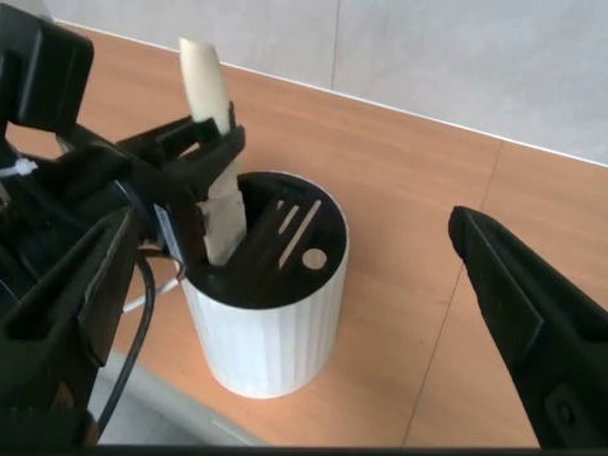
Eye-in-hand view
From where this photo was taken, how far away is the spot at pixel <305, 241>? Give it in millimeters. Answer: The depth is 352 mm.
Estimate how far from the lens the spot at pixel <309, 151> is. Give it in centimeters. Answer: Looks like 73.8 cm.
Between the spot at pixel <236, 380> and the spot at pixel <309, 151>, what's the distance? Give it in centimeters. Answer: Approximately 43.9 cm.
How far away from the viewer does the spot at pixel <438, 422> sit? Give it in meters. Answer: Somewhere near 0.447 m.
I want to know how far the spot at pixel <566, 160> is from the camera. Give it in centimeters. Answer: Around 68.7 cm.
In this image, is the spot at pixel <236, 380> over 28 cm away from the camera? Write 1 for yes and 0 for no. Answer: 1
